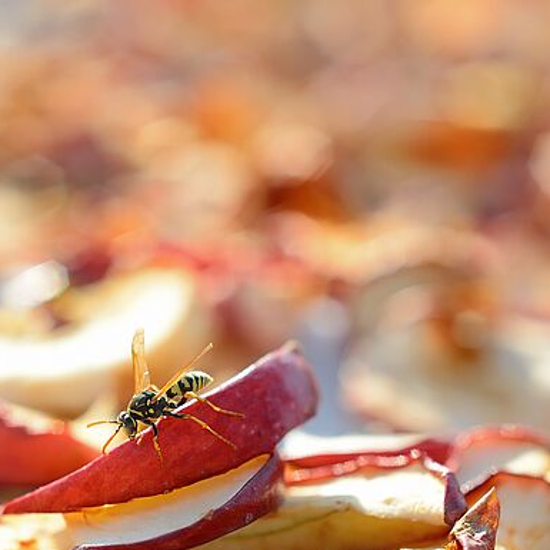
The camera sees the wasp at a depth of 10.4 inches.
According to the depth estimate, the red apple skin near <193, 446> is 10.1 inches from the camera.
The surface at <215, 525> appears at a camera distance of 9.9 inches.
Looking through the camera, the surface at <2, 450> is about 11.5 inches away.
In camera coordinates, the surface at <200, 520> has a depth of 9.9 inches.
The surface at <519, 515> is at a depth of 10.5 inches.
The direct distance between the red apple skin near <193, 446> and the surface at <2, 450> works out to 1.8 inches.
